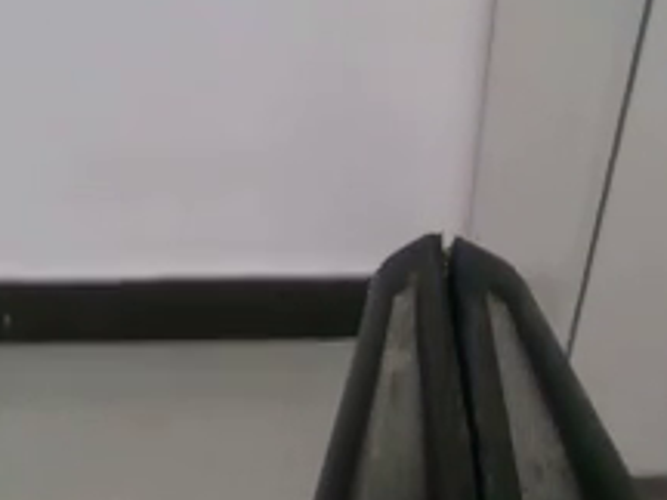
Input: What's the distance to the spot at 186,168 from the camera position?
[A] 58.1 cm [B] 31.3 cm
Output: [A] 58.1 cm
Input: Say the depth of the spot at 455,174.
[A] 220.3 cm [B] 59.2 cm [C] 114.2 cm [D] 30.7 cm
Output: [B] 59.2 cm
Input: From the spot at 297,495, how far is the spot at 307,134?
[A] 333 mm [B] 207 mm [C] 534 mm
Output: [B] 207 mm
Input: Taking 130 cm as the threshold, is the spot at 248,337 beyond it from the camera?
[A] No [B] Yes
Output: [A] No
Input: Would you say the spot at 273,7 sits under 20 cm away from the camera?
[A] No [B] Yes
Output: [A] No
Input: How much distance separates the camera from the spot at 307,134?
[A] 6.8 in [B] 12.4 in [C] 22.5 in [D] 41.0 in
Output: [C] 22.5 in
